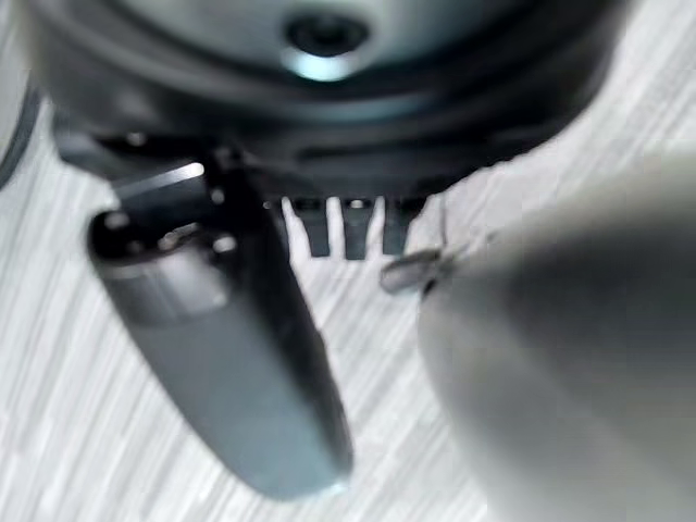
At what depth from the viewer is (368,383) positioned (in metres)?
0.619

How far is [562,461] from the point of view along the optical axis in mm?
96

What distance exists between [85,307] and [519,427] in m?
0.804

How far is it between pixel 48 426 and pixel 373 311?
2.576 ft

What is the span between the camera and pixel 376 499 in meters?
0.653

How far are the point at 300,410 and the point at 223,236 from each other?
0.136 ft

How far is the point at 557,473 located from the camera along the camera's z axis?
0.322 ft

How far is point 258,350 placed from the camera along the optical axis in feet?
0.205

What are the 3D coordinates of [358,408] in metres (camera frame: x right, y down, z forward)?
(0.022, 0.262, 0.630)

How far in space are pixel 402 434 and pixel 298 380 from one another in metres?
0.632

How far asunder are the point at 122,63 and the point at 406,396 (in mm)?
636

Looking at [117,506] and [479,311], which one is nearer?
[479,311]

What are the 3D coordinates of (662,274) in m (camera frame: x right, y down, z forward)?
(0.074, 0.001, 0.077)

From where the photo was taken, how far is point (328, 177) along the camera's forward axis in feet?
0.224

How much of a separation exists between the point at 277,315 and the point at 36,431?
3.397 ft

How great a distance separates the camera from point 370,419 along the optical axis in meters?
0.629

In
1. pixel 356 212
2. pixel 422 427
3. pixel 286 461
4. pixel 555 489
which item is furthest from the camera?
pixel 422 427

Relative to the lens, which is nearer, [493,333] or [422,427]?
[493,333]

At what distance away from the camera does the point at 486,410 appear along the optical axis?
0.135 meters

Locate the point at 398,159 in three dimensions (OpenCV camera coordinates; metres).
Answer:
(0.010, -0.021, 0.062)

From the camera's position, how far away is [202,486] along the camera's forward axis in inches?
26.91

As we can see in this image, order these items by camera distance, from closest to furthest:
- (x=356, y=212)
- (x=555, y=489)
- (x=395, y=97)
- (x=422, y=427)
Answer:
(x=395, y=97), (x=555, y=489), (x=356, y=212), (x=422, y=427)

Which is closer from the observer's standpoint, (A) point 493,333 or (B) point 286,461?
(B) point 286,461
